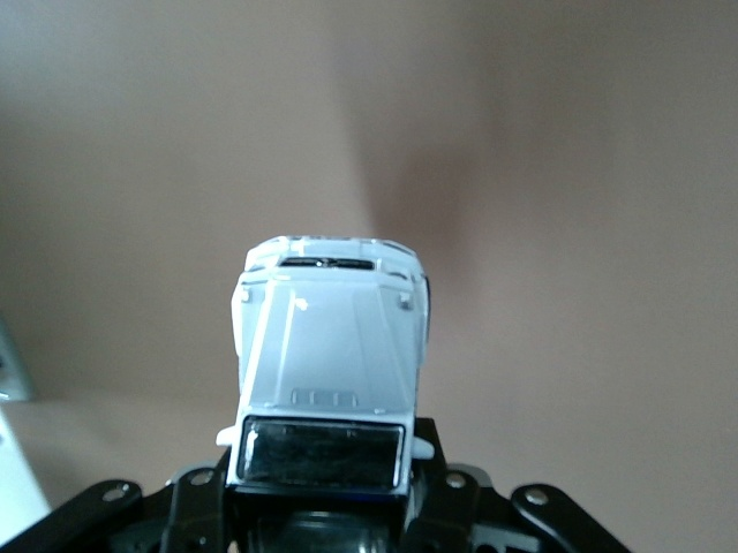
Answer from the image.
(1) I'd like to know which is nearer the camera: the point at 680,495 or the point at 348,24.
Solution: The point at 348,24
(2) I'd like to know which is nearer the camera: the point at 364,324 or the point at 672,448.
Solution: The point at 364,324
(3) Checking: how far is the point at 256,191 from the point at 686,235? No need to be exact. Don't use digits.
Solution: Twenty-six centimetres
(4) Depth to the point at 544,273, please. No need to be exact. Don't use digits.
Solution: Twenty-eight centimetres
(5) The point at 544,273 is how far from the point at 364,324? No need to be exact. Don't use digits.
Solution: Twenty-one centimetres
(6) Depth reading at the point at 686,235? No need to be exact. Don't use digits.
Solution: Twenty-six centimetres
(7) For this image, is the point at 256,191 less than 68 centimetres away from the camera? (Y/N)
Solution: Y
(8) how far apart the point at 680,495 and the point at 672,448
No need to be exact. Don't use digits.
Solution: Four centimetres
